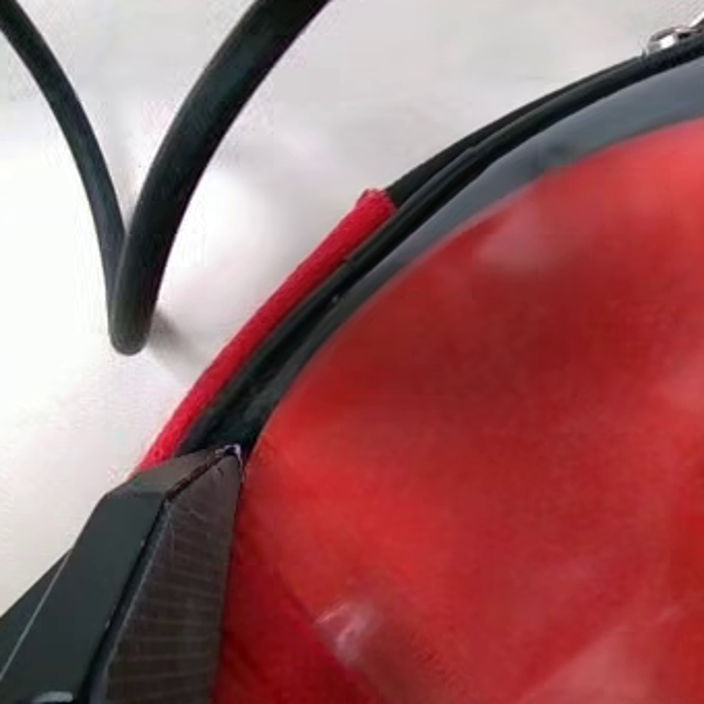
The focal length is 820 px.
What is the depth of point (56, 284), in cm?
12.7
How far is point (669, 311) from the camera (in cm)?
11.3
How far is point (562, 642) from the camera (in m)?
0.095
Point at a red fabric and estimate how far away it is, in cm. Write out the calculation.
Location: (371, 212)
Endpoints: (139, 466), (385, 194)
Size in pixels = sqrt((385 - 139)^2 + (466 - 194)^2) = 367 px
Actual size ≈ 4.8 cm
Distance from the camera = focal length * actual size / size in pixels = 820 * 4.8 / 367 = 10.7 cm
